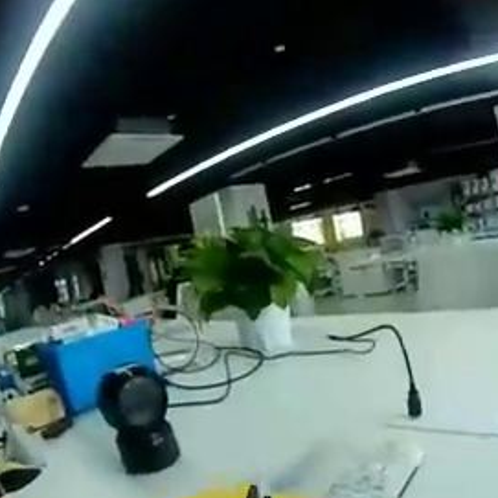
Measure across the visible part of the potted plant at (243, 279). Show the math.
True span ≈ 28.4 cm
Edges: (182, 256), (290, 297)
Span in pixels = √((290 - 182)² + (297 - 256)²) = 116 px
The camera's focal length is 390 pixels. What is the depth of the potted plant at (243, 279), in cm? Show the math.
Distance = focal length · true span / span in pixels = 390 · 28.4 / 116 = 95.5 cm
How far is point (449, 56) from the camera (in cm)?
298.8
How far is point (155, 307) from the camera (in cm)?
149.4
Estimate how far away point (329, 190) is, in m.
5.45
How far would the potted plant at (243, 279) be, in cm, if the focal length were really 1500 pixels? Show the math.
Distance = focal length · true span / span in pixels = 1500 · 28.4 / 116 = 367.2 cm
